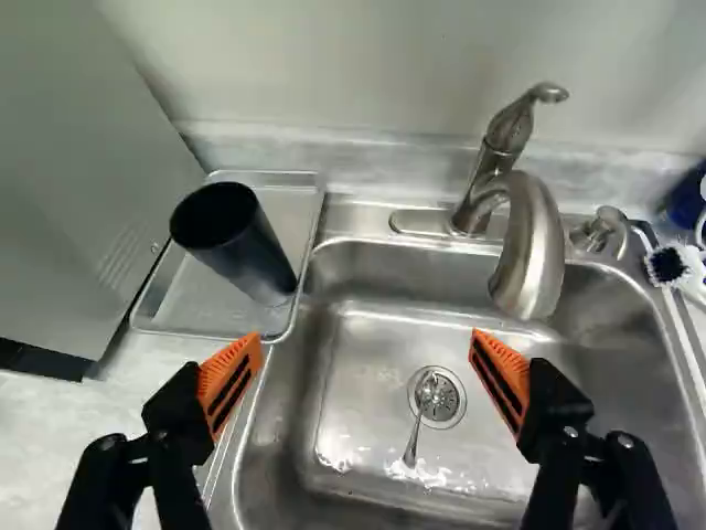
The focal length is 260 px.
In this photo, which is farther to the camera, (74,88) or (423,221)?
(423,221)

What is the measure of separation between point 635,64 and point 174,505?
1.851ft

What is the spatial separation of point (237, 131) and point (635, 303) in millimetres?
695

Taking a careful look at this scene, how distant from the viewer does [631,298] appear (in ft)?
1.284

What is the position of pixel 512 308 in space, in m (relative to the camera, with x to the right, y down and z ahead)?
(0.113, 0.025, 0.198)

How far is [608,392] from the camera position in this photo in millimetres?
431

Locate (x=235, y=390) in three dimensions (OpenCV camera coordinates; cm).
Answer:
(-7.2, 6.4, 14.7)

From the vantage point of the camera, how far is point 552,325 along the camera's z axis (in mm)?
548

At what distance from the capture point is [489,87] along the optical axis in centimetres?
35.9

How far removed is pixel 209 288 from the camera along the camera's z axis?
1.348 ft

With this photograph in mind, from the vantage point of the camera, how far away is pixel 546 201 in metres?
0.205

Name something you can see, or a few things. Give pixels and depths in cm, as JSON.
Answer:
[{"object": "spoon", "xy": [413, 436], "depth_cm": 49.2}, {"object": "steel sink", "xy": [357, 353], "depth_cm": 56.1}, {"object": "shallow metal tray", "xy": [194, 299], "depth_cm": 40.2}, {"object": "cup", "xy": [248, 248], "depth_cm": 26.4}, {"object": "faucet", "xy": [530, 255], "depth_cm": 19.5}]

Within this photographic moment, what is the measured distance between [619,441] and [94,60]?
0.546m

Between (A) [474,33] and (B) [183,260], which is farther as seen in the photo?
(B) [183,260]

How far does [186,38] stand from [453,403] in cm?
73.8

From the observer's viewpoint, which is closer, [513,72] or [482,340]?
[482,340]

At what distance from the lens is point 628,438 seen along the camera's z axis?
0.099m

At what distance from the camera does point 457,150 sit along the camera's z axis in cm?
42.2
